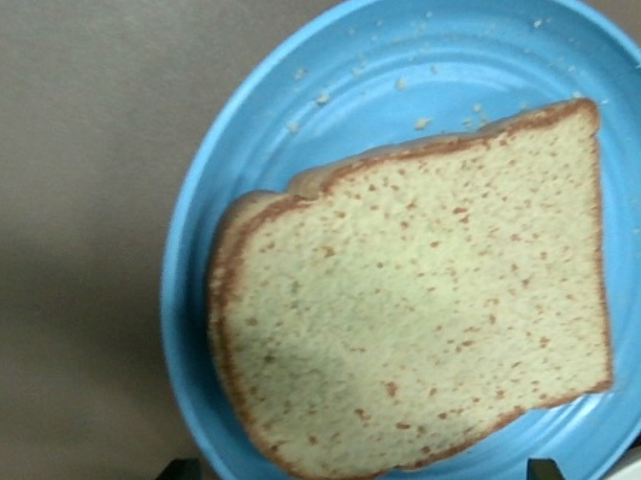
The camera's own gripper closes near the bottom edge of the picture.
The in-plane displacement between the gripper axis and the blue plate at (438,30) amounts to 2 cm to the right and 14 cm up.
Along where the gripper points, the separation between its tips and the blue plate at (438,30) is 2 cm.
